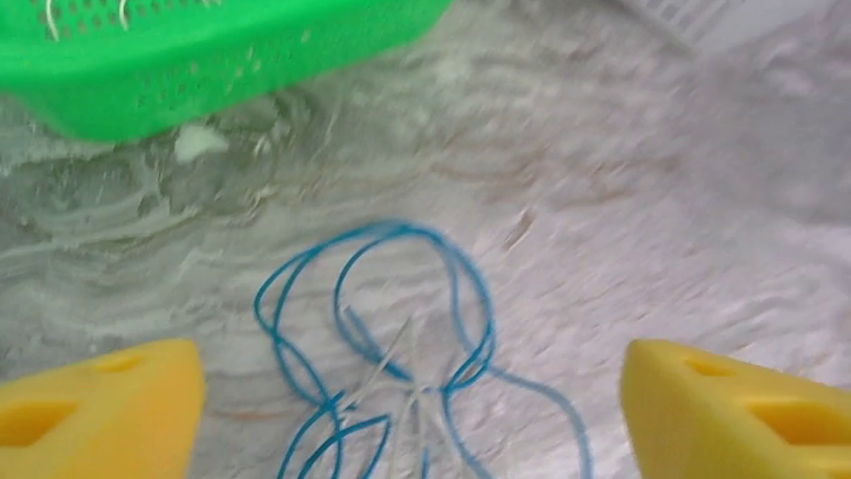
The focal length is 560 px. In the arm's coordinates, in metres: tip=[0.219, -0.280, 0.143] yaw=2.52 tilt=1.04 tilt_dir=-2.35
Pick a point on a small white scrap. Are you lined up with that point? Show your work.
Small white scrap: at (195, 140)
Spot straight below the gripper: (319, 445)
Error right in the image ≈ -0.063 m
Error up in the image ≈ 0.116 m
Image right, in the arm's axes = (cos(yaw), sin(yaw)) = (cos(2.52), sin(2.52)) = (-0.813, 0.582)
Image up, in the arm's axes = (-sin(yaw), cos(yaw)) = (-0.582, -0.813)
Move = error right × image right + error up × image up = -0.063 × (-0.813, 0.582) + 0.116 × (-0.582, -0.813) = (-0.016, -0.131) m
New position = tip + move = (0.219, -0.280) + (-0.016, -0.131) = (0.203, -0.411) m
Distance to move = √((-0.016)² + (-0.131)²) = 0.132 m
Lined up (within 0.02 m)? 0.132 ≥ 0.02, so no
